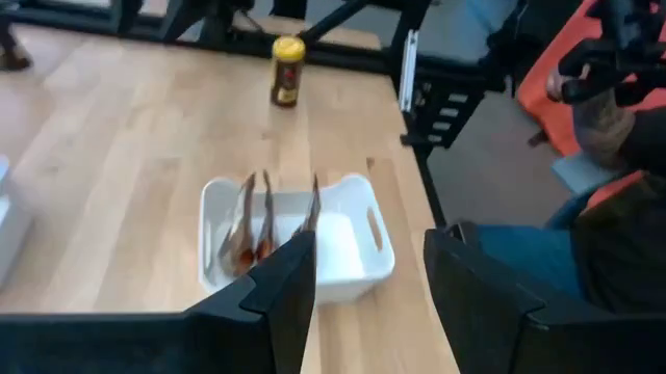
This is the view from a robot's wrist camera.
Question: First claim: the small brown packet near (236, 260) is closer to the camera than the yellow-lidded jar. Second claim: the yellow-lidded jar is closer to the camera than the small brown packet near (236, 260). Which should be accepted, the first claim or the second claim?
Answer: the first claim

Question: If depth is the z coordinate along the optical axis, pointing away from the lens, is the depth of the small brown packet near (236, 260) higher than that of the yellow-lidded jar?
Answer: no

Question: Reading the picture as a north-up map, is the small brown packet near (236, 260) further north than the yellow-lidded jar?
Answer: no

